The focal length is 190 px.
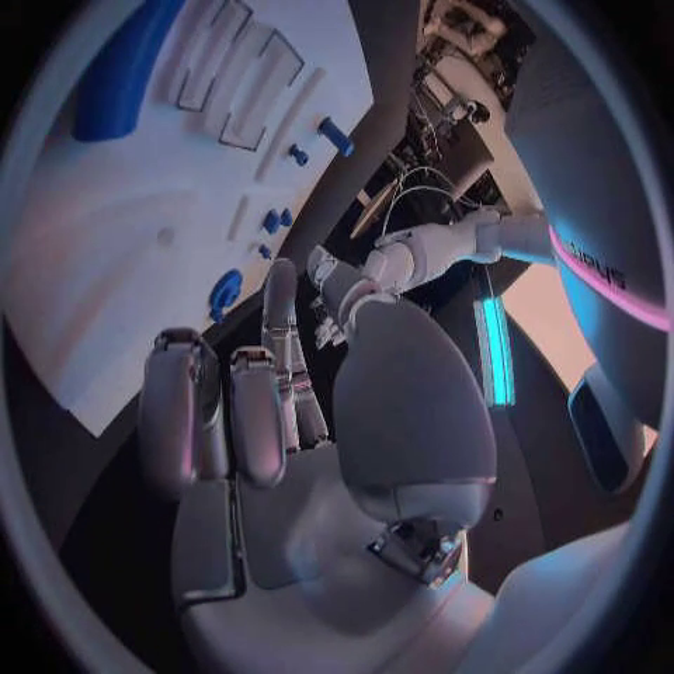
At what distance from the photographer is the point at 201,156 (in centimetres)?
9.2

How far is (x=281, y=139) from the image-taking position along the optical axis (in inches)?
5.66

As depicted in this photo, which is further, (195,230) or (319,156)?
(319,156)

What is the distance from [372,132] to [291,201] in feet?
0.753

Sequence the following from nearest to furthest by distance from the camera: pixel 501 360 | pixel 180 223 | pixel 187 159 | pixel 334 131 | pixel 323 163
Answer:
pixel 187 159, pixel 180 223, pixel 334 131, pixel 323 163, pixel 501 360

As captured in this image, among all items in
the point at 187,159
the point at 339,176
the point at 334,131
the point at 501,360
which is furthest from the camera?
the point at 501,360

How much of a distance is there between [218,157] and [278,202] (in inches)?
5.21

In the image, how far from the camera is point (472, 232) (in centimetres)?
39.1

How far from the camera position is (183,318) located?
200mm

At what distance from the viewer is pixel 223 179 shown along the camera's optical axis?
0.127 meters

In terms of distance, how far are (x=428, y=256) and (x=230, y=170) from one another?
0.385 meters

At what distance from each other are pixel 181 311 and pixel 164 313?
0.031 metres

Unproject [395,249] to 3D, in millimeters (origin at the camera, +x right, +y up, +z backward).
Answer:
(132, 148, -373)

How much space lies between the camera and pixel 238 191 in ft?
0.506

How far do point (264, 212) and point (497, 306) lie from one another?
2.732ft

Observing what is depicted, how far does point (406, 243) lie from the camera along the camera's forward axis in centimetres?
37.9

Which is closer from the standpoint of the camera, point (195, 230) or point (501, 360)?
point (195, 230)

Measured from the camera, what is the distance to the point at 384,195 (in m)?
1.453

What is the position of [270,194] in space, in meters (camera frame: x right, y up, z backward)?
(-0.079, 0.142, -0.203)

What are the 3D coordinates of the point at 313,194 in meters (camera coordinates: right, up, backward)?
(-0.037, 0.216, -0.320)

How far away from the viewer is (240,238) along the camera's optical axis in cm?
21.6

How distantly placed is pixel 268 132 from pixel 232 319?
0.360 m

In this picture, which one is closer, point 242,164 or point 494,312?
point 242,164
